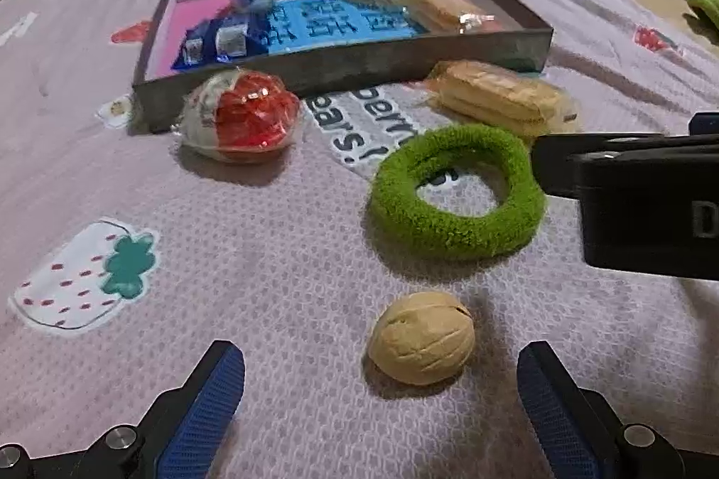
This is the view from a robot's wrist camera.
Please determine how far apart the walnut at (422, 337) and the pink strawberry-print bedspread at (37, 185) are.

about 24.2 cm

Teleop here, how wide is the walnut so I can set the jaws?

about 3.2 cm

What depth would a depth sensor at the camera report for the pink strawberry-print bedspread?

about 20.5 cm

